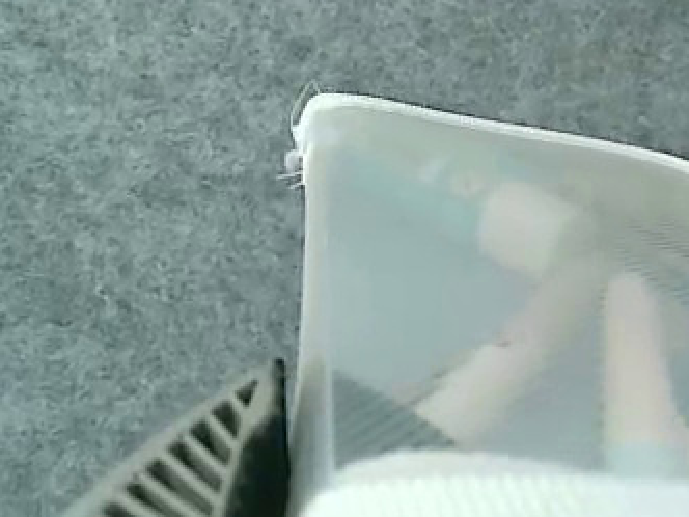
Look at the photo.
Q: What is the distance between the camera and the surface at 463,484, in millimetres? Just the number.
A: 94
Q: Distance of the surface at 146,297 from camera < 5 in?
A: no
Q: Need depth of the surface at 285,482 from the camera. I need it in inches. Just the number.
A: 4.9
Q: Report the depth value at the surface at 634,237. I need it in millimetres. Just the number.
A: 261
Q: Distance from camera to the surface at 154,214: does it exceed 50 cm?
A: no
